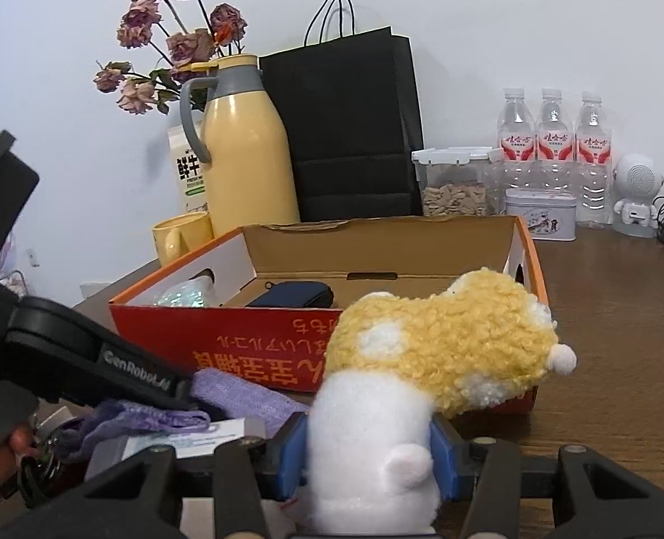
<question>How far away from the viewer does the spot at x=626, y=394 sit?</question>
<answer>21.7 centimeters</answer>
<question>Between the spot at x=336, y=178 and the spot at x=214, y=95, which is at greater depth?</question>
<answer>The spot at x=336, y=178</answer>
<question>Between the spot at x=393, y=303 and the spot at x=497, y=125, which is further from where the shot was taken?</question>
<answer>The spot at x=497, y=125</answer>
<question>Length of the straight line joining the spot at x=626, y=394 and the spot at x=439, y=120?</question>
<answer>56.8 centimeters</answer>
<question>Measure the straight-line distance from the spot at x=393, y=303 to the spot at x=59, y=333.</question>
<answer>13.5 centimeters</answer>
<question>Say the depth of the spot at x=59, y=333.</question>
<answer>13.9 centimeters</answer>
<question>what is distance of the spot at x=439, y=120 to the camera</question>
<answer>67.1 centimeters</answer>
